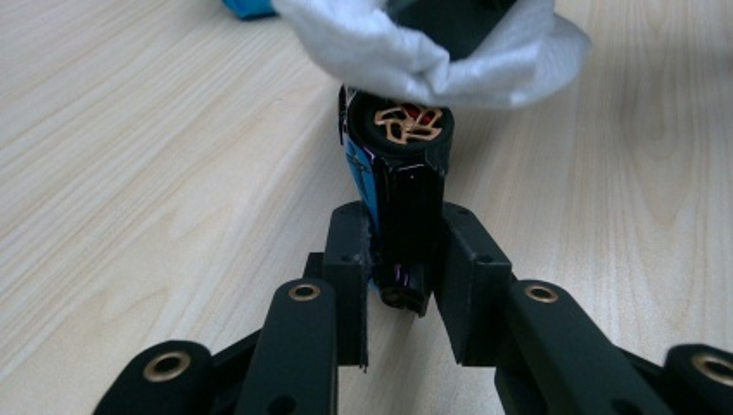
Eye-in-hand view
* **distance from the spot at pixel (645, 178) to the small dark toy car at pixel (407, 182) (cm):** 14
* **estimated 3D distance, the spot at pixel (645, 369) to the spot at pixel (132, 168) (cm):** 20
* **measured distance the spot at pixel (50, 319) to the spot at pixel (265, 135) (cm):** 11
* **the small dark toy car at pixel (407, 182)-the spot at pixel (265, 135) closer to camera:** small dark toy car at pixel (407, 182)
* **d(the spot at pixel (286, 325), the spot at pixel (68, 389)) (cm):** 11
